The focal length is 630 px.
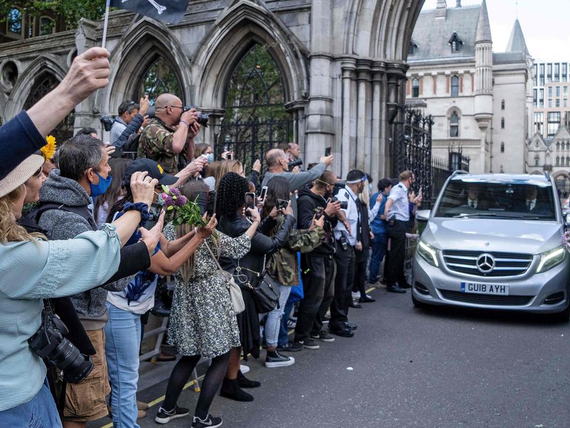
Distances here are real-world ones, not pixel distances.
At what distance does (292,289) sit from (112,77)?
9.62 meters

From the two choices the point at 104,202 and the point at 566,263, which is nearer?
the point at 104,202

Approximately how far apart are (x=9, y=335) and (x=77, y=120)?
13.3 m

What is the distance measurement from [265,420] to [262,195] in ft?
6.94

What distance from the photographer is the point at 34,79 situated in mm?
15920

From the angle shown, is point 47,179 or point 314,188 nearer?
point 47,179

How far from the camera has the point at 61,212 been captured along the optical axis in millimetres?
3140

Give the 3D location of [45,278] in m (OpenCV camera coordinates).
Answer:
(-0.80, 0.21, 2.10)

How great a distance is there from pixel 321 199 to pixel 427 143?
27.6 feet

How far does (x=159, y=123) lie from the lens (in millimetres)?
5418

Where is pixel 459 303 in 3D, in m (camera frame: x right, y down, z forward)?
(2.19, 1.13, 7.95)

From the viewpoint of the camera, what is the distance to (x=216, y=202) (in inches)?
189

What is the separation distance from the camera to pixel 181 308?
14.9 ft

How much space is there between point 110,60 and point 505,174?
29.4ft

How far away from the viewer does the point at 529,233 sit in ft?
26.0

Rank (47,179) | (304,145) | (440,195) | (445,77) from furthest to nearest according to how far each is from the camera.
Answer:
1. (445,77)
2. (304,145)
3. (440,195)
4. (47,179)

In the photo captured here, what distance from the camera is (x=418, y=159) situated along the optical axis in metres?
13.9

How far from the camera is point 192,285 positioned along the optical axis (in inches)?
177

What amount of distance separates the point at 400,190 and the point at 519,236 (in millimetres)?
2697

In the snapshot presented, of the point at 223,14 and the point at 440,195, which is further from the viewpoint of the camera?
the point at 223,14

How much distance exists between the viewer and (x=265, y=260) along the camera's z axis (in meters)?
5.50

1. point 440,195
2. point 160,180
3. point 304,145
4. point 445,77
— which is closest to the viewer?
point 160,180

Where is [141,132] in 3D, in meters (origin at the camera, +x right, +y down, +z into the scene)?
(-1.22, -0.69, 5.36)
